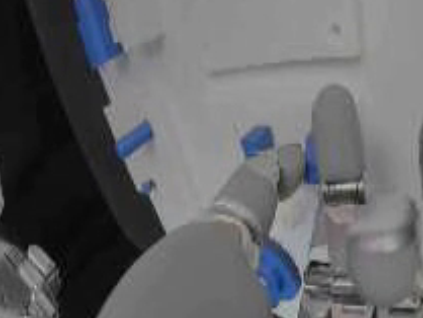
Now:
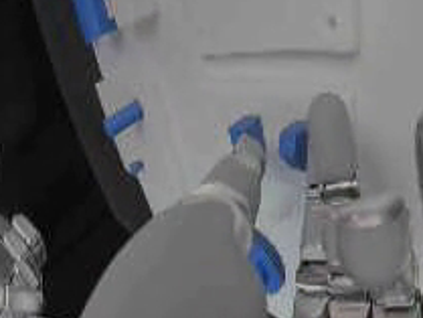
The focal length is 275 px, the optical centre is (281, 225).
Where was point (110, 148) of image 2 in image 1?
[120, 170]
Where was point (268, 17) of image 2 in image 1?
[272, 30]
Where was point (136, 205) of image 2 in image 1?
[149, 225]
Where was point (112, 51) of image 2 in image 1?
[119, 74]
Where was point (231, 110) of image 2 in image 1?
[240, 123]
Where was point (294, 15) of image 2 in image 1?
[297, 26]
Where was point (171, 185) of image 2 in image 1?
[183, 202]
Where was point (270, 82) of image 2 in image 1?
[277, 92]
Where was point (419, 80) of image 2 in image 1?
[422, 78]
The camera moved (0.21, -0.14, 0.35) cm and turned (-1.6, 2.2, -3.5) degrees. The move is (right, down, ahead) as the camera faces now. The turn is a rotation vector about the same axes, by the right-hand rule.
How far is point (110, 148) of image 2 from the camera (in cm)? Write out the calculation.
In image 1: (120, 170)
Lens distortion: too large to triangulate
Depth ≈ 40.6 cm
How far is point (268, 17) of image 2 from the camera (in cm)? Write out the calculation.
In image 1: (272, 30)
Lens distortion: too large to triangulate
Depth ≈ 12.0 cm
